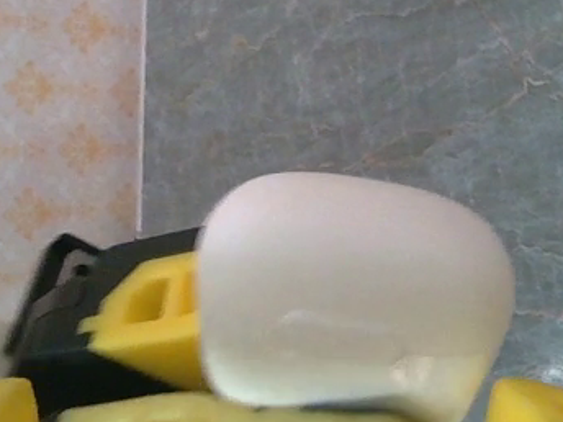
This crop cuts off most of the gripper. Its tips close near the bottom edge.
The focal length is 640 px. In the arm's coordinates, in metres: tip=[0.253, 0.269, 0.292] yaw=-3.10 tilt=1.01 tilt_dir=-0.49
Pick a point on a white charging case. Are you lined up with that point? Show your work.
White charging case: pixel (354, 291)
Spot straight below the gripper: (262, 408)
Gap right in the image ≈ 0.015 m
Gap up in the image ≈ 0.019 m
Image right, in the arm's axes = (cos(yaw), sin(yaw)) = (cos(-3.10), sin(-3.10)) = (-0.999, -0.042)
Image up, in the arm's axes = (-sin(yaw), cos(yaw)) = (0.042, -0.999)
Move = gap right · image right + gap up · image up = 0.015 · (-0.999, -0.042) + 0.019 · (0.042, -0.999) = (-0.014, -0.020) m
New position = tip + move = (0.253, 0.269) + (-0.014, -0.020) = (0.239, 0.249) m
Distance to move = √((-0.014)² + (-0.020)²) = 0.024 m
Lined up (within 0.02 m)? 0.024 ≥ 0.02, so no
